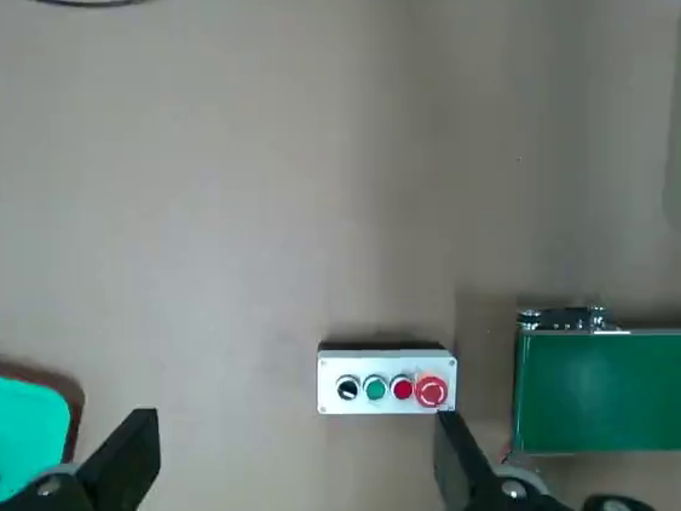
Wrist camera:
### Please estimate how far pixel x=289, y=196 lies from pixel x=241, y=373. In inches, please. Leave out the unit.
9.7

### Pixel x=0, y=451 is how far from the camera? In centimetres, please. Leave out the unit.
61.5

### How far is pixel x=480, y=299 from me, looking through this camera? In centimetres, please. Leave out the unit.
63.5

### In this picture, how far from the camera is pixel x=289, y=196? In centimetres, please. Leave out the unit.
61.0

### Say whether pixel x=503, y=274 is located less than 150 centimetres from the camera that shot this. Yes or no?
Yes

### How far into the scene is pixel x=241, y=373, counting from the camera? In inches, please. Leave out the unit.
24.8

